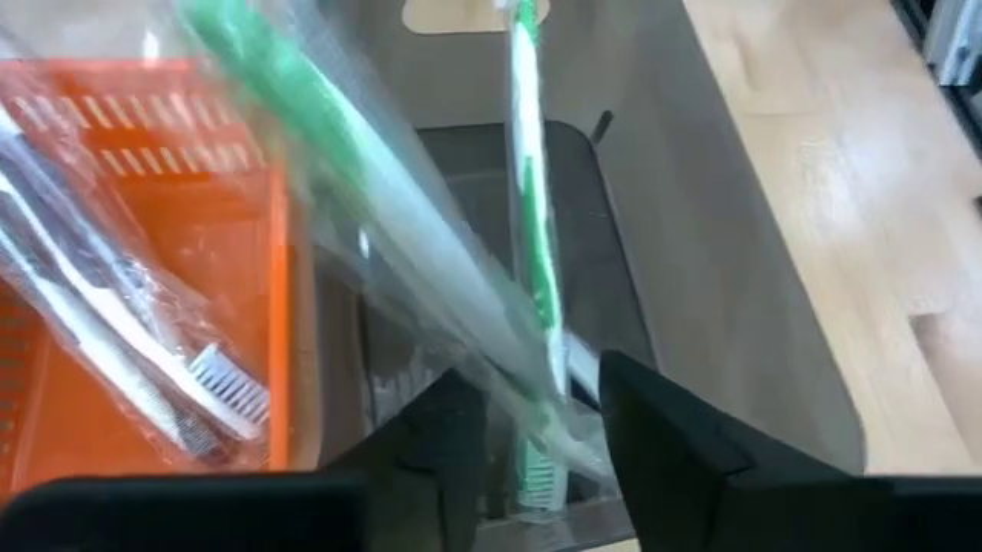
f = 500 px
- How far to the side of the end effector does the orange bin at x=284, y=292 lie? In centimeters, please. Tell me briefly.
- It's 7 cm left.
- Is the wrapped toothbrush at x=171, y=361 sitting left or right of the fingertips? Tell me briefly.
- Left for the wrapped toothbrush at x=171, y=361.
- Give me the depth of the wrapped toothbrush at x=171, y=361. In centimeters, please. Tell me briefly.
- It's about 15 cm away.
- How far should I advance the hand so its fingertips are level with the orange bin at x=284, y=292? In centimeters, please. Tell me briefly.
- 3 cm more.
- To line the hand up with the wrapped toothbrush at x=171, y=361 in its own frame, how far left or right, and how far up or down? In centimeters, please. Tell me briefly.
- Move 11 cm left and 2 cm down.
